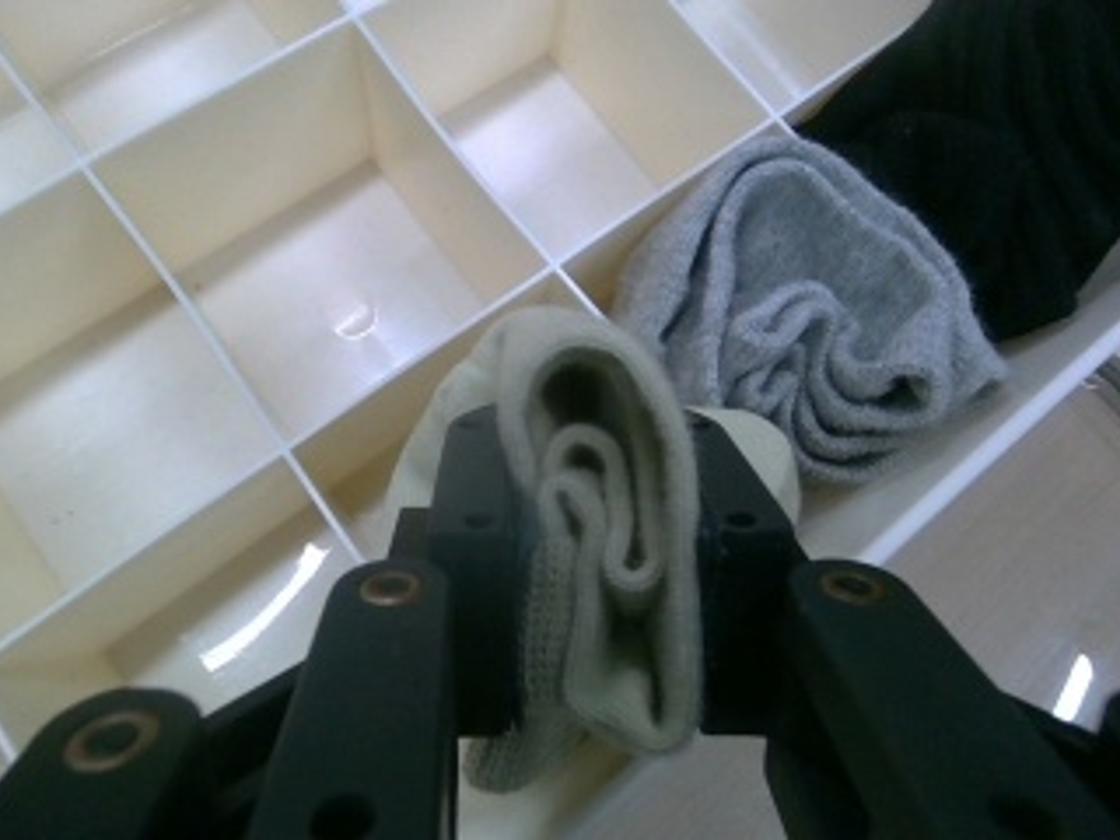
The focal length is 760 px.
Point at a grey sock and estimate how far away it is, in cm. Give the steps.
Pixel: (792, 302)
Edge pixels: (687, 197), (922, 432)
Span in the image = √((922 - 687)² + (432 - 197)²) = 332 px
True span ≈ 5.4 cm
Distance from the camera = focal length · true span / span in the image = 760 · 5.4 / 332 = 12.4 cm
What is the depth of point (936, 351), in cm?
11.3
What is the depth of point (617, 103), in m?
0.189
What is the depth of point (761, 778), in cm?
16.7
